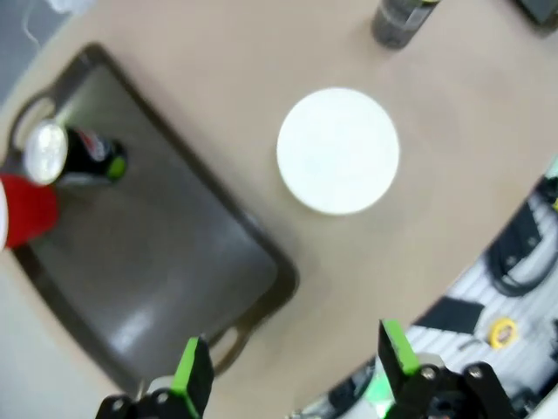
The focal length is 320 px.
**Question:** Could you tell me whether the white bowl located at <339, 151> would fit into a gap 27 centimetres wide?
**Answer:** yes

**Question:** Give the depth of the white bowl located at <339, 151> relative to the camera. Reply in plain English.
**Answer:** Along the camera's viewing axis, the white bowl located at <339, 151> is 28.0 centimetres out.

